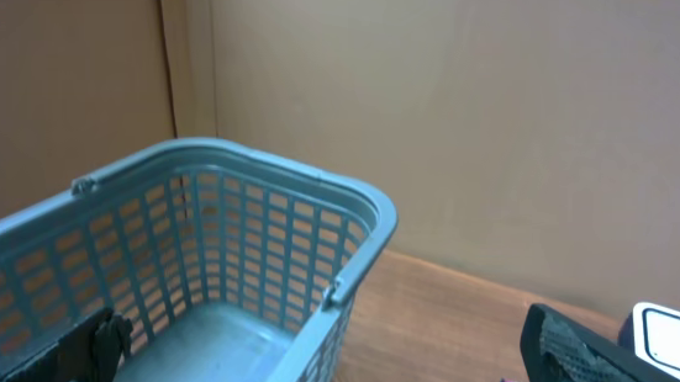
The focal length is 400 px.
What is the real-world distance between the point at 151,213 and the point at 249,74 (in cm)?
36.7

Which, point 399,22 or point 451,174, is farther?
point 451,174

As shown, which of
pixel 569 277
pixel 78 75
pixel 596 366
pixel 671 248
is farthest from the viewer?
pixel 569 277

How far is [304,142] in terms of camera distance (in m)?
0.77

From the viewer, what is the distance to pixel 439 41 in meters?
0.60

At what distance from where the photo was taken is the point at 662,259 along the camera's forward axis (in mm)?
629

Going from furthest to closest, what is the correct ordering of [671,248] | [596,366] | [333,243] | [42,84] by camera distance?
[671,248] → [42,84] → [333,243] → [596,366]

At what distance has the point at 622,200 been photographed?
611mm

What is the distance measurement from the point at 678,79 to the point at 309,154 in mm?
561

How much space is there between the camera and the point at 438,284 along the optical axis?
72.1cm

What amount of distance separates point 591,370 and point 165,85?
29.64 inches

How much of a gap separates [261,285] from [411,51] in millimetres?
418

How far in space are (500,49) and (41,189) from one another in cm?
67.9

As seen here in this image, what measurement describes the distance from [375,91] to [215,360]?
0.47 m

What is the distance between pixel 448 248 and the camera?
0.76m

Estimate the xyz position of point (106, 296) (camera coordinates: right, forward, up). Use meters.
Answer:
(-0.265, 0.441, -0.120)

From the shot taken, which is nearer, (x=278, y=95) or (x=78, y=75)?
(x=78, y=75)

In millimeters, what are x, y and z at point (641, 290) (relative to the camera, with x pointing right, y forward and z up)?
(485, 663, -160)

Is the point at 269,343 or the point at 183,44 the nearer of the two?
the point at 269,343

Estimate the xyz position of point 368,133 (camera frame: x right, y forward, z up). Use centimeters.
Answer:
(5.0, 71.7, 10.2)

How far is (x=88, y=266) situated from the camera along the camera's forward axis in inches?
16.13

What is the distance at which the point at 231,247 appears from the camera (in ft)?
1.83

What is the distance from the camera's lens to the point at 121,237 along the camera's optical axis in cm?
44.0
